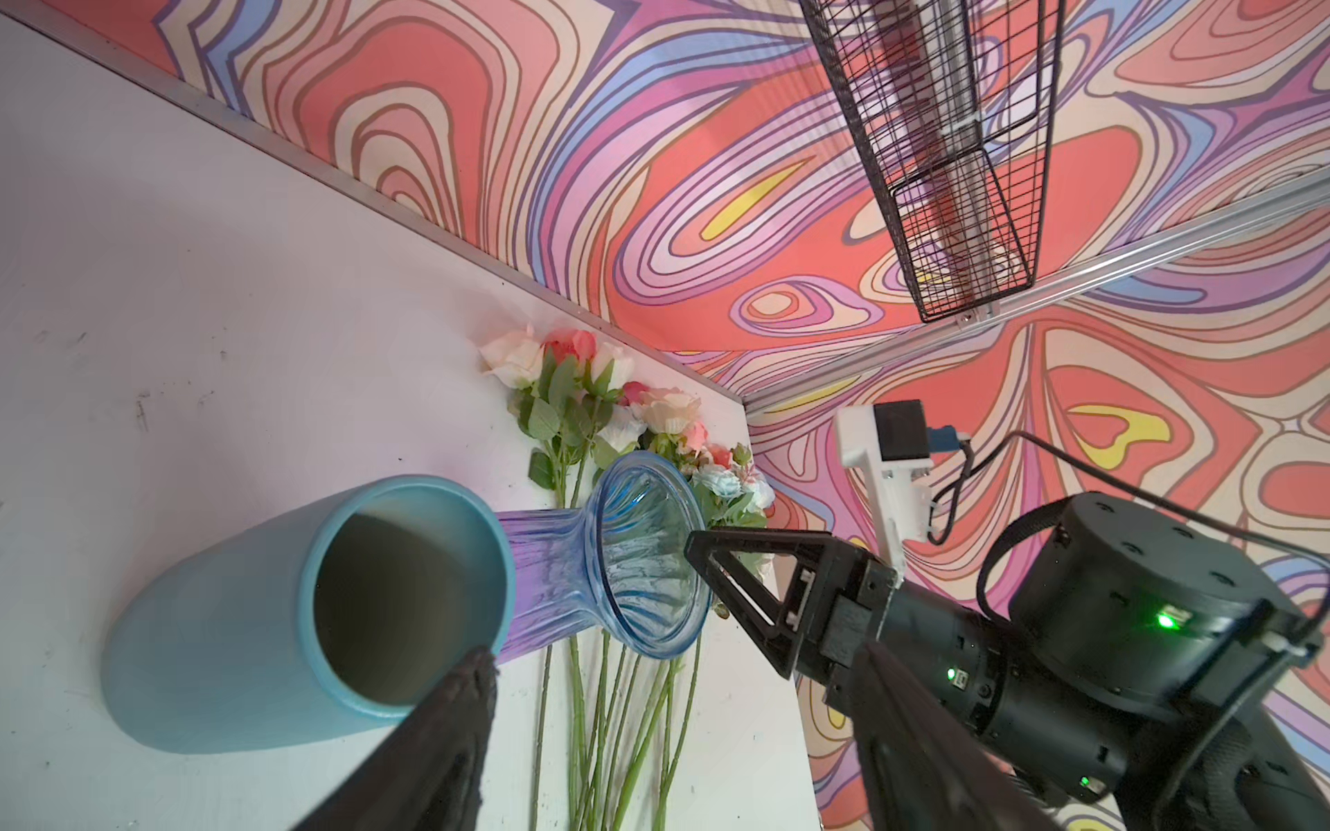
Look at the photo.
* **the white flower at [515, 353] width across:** 5.3 cm.
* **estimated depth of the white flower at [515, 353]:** 43.9 cm.
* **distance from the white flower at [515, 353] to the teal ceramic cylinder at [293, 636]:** 33.5 cm.
